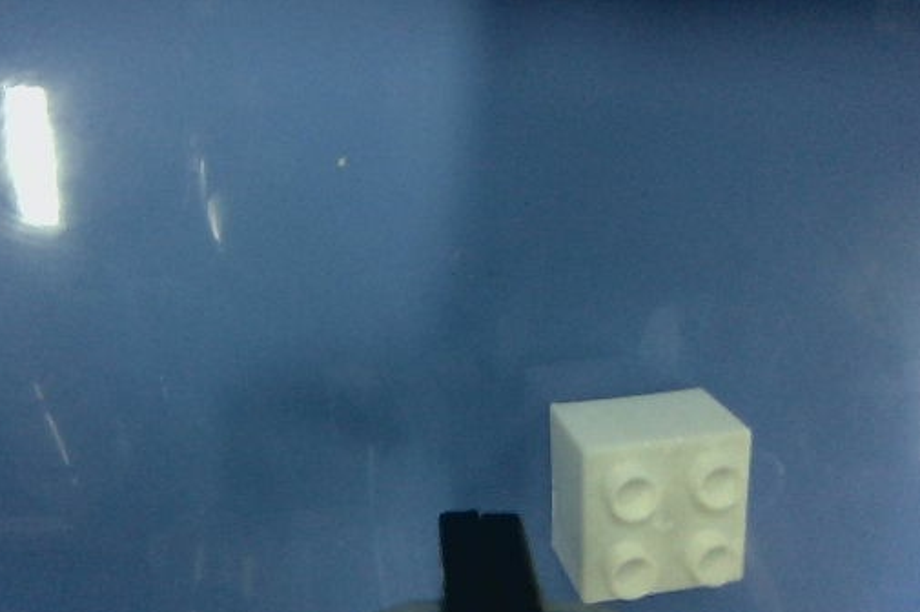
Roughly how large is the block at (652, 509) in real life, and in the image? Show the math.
Actual size ≈ 3.6 cm
Edge pixels: (643, 395), (660, 591)
Apparent size = √((660 - 643)² + (591 - 395)²) = 197 px
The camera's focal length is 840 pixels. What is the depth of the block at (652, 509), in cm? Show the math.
Distance = focal length × actual size / apparent size = 840 × 3.6 / 197 = 15.4 cm
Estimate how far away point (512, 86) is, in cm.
15.1
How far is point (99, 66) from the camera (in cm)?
13.9
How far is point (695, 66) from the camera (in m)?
0.155
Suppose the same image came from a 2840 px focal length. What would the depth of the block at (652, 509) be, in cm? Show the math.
Distance = focal length × actual size / apparent size = 2840 × 3.6 / 197 = 51.9 cm
